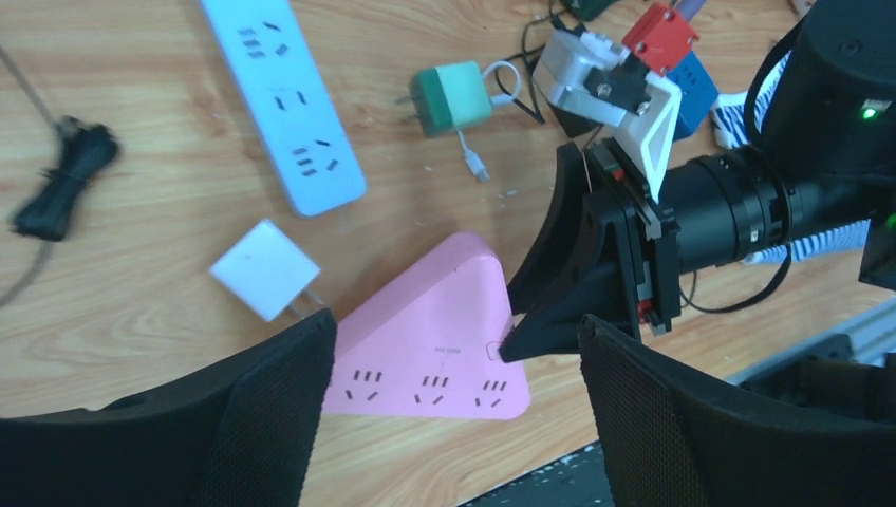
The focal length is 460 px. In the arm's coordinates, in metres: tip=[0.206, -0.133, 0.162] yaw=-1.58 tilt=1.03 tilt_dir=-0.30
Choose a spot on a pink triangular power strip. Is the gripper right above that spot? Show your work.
Pink triangular power strip: at (423, 342)
Spot straight below the gripper: (362, 306)
Offset right in the image ≈ 0.032 m
Offset up in the image ≈ -0.020 m
Image right, in the arm's axes = (cos(yaw), sin(yaw)) = (cos(-1.58), sin(-1.58)) = (-0.009, -1.000)
Image up, in the arm's axes = (-sin(yaw), cos(yaw)) = (1.000, -0.009)
Move = offset right × image right + offset up × image up = 0.032 × (-0.009, -1.000) + (-0.020) × (1.000, -0.009) = (-0.020, -0.032) m
Target = tip + move = (0.206, -0.133) + (-0.020, -0.032) = (0.186, -0.165) m
Distance to move = √((-0.020)² + (-0.032)²) = 0.038 m
Lined up (within 0.02 m)? 0.038 ≥ 0.02, so no
